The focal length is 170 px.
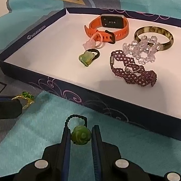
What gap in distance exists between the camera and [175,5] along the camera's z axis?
27.8 centimetres

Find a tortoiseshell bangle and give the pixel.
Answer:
[155,38]

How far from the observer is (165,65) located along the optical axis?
19.8cm

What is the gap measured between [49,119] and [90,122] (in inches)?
1.75

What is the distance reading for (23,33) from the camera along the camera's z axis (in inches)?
13.07

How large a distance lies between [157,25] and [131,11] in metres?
0.049

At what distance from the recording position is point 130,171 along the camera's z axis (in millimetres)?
73

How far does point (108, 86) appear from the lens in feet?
0.620

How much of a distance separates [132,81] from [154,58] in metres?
0.050

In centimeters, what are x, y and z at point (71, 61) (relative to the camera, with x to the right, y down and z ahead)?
(-2.6, -4.0, 23.1)

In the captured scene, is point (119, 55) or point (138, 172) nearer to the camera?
point (138, 172)

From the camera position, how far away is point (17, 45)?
0.812 feet

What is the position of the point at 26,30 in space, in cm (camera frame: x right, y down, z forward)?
(-14.2, -13.5, 34.1)

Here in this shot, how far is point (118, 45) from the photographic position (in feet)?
0.791

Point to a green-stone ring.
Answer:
[88,59]

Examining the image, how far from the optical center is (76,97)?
6.67 inches

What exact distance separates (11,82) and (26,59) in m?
0.050

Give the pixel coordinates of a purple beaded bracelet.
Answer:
[134,70]

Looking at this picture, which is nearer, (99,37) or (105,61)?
(105,61)

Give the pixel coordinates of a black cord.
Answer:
[81, 134]

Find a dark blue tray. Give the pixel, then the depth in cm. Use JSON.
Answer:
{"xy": [134, 117], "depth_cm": 14.2}

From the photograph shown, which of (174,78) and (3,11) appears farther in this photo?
(3,11)

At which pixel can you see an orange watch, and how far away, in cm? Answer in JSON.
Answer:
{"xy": [108, 25], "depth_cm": 27.9}
